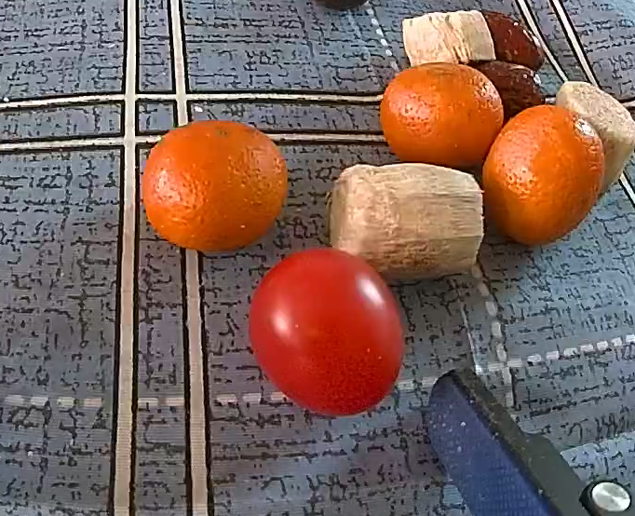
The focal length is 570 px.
**Question:** how far away is pixel (237, 307) from the camera in this shot
**Answer:** 12.6 centimeters

**Question:** If I'm looking through this camera, how far away is pixel (158, 294)?
**Answer:** 12.3 centimeters

**Question:** Can you tell me whether pixel (340, 372) or pixel (336, 207) is closer to the camera?
**Answer:** pixel (340, 372)

**Question:** Tell me: pixel (378, 220) or pixel (40, 83), which is nearer the camera?
**Answer:** pixel (378, 220)

**Question:** What's the camera's distance to pixel (595, 101)?
**Answer:** 15.8 centimeters

**Question:** Pixel (237, 307) is how far from pixel (340, 372)?
**Answer:** 3.5 centimeters

**Question:** Please determine how far apart pixel (158, 294) and pixel (595, 101) are.
**Answer:** 13.8 centimeters

